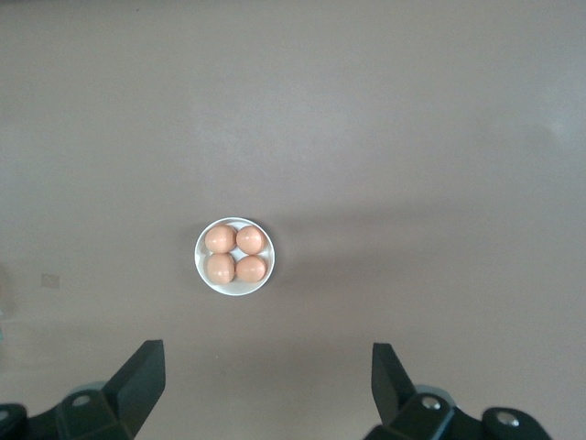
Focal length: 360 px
Sideways adjustment for the egg at (221,237)?
=> Left 9.5 cm
